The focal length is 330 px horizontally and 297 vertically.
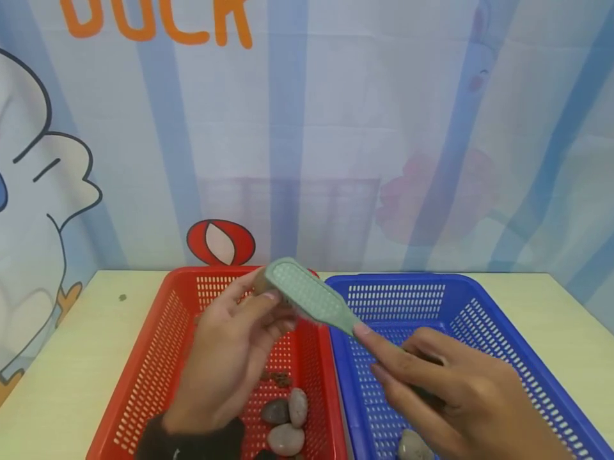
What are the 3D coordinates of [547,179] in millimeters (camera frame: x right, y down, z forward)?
(431, -101, 637)

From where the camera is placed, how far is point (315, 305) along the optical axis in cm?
28.8

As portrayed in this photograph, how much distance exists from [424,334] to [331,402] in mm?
203

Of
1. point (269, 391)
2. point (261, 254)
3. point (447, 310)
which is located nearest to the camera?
point (269, 391)

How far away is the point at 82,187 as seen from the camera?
56.5 cm

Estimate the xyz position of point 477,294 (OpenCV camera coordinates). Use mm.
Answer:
(281, 118, 576)

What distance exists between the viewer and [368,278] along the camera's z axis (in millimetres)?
572

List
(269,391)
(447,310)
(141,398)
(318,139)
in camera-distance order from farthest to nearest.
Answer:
(447,310)
(318,139)
(269,391)
(141,398)

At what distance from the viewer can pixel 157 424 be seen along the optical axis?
0.242 metres

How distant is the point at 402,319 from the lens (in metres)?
0.613

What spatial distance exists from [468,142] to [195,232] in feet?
1.730

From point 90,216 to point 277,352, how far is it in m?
0.451

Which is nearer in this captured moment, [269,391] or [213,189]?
[269,391]

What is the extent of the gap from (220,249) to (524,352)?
0.528m

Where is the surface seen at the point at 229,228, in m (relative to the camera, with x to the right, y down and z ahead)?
(-0.154, -0.004, 0.648)

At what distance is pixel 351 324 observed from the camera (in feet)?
0.898

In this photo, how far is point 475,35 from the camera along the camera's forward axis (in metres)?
0.486

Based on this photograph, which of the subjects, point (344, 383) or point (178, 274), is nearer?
point (344, 383)

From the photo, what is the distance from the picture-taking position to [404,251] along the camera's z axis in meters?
0.727

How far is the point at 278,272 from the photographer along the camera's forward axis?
1.010 ft

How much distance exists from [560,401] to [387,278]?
0.262 m

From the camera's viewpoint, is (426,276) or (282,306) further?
(426,276)

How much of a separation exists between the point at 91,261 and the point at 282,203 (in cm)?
41.8
